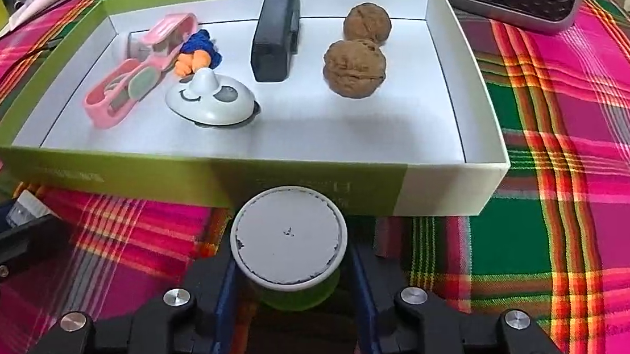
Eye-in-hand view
the white lid at (287, 237) est. width: 34 mm
more distant of the white round gadget at (206, 98) / the white lid at (287, 237): the white round gadget
distance from the white round gadget at (206, 98) to the white lid at (287, 237): 82 mm
